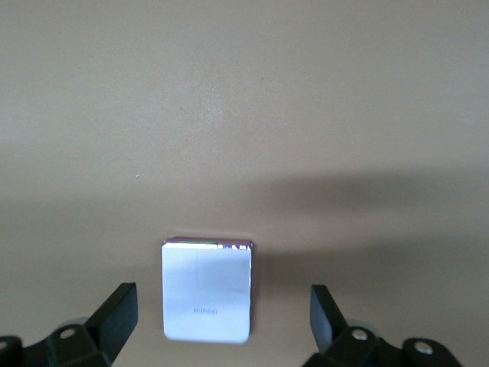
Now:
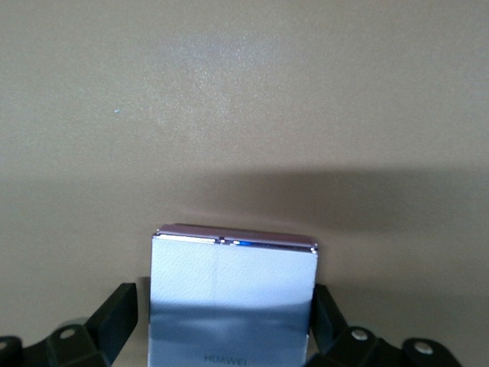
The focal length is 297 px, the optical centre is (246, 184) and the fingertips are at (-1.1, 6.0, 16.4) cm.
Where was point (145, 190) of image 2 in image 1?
[157, 202]
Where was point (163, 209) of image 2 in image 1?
[172, 218]
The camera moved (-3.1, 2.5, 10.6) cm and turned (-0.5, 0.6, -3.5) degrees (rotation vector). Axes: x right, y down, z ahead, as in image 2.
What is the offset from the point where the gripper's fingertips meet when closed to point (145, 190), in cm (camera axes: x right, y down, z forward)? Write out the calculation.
Match in image 1: (157, 202)
Lens distortion: small
Without the rotation = (157, 202) rotated by (0.5, -0.6, 3.5) degrees = (153, 194)
Parallax in x = 153 - 145 = 8 px, too small to triangulate
Estimated depth ≈ 14.7 cm
Right of the camera = (x - centre x) × depth / focal length = (145 - 246) × 14.7 / 297 = -5.0 cm
Down from the camera = (y - centre y) × depth / focal length = (190 - 184) × 14.7 / 297 = 0.3 cm
Offset = (right, down, depth) - fingertips = (-5.0, 0.3, 14.7) - (-1.1, 6.0, 16.4) = (-3.9, -5.7, -1.7) cm
Between the fingers? no
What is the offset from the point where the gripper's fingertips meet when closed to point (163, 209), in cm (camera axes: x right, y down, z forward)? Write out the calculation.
Match in image 1: (172, 218)
Lens distortion: small
Without the rotation = (172, 218) rotated by (0.5, -0.6, 3.5) degrees = (167, 211)
Parallax in x = 167 - 163 = 4 px, too small to triangulate
Estimated depth ≈ 14.7 cm
Right of the camera = (x - centre x) × depth / focal length = (163 - 246) × 14.7 / 297 = -4.1 cm
Down from the camera = (y - centre y) × depth / focal length = (209 - 184) × 14.7 / 297 = 1.2 cm
Offset = (right, down, depth) - fingertips = (-4.1, 1.2, 14.7) - (-1.1, 6.0, 16.4) = (-3.0, -4.8, -1.7) cm
Between the fingers? no
